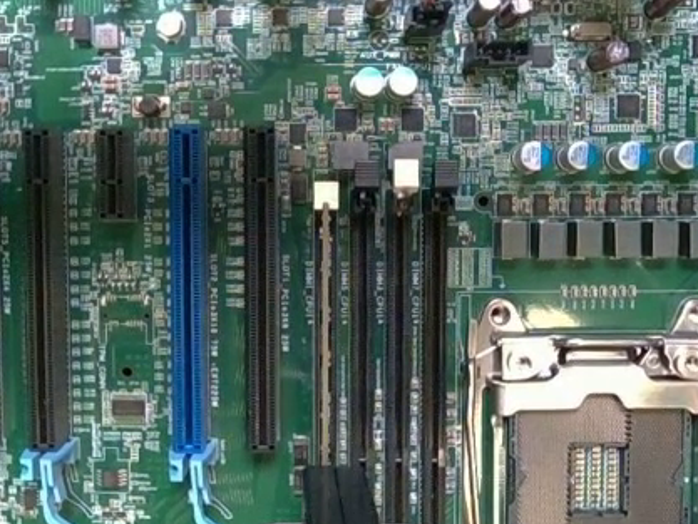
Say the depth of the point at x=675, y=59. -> It's roughly 19.3 centimeters from the lens.
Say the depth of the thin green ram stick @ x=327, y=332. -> It's roughly 18.9 centimeters from the lens.
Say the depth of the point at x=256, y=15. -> It's roughly 18.4 centimeters from the lens.
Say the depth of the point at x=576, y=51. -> It's roughly 19.1 centimeters from the lens.
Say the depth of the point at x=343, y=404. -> It's roughly 19.2 centimeters from the lens.
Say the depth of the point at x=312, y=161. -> It's roughly 18.8 centimeters from the lens.
